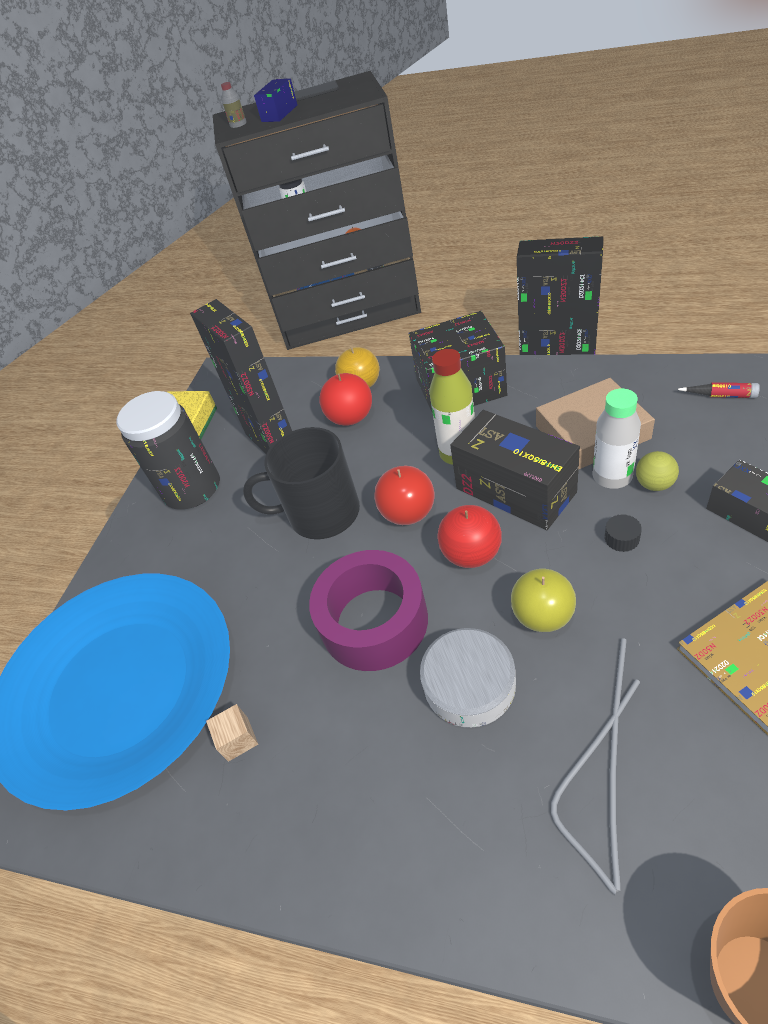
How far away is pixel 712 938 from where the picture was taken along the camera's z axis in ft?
1.327

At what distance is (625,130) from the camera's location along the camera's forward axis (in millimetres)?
3322

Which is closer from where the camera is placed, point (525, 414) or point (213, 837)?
point (213, 837)

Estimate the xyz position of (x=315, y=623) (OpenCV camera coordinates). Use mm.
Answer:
(-66, 107, 637)

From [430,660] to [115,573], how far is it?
411mm

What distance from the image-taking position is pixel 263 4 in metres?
3.414

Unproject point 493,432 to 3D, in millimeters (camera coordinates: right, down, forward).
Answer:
(119, -86, 723)

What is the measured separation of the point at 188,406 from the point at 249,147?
4.948ft

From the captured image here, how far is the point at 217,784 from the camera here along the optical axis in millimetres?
602

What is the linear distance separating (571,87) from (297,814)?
434.6 centimetres

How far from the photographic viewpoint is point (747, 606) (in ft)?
1.994

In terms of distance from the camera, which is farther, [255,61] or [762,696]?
[255,61]

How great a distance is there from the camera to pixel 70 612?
739mm

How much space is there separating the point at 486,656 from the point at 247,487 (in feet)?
1.057

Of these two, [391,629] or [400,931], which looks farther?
[391,629]

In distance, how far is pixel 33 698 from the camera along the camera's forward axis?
0.686 meters

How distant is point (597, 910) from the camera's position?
1.606 ft

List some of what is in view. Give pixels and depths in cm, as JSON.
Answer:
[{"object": "box", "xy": [242, 373], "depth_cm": 75.1}, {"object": "marker", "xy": [725, 390], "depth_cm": 78.4}]
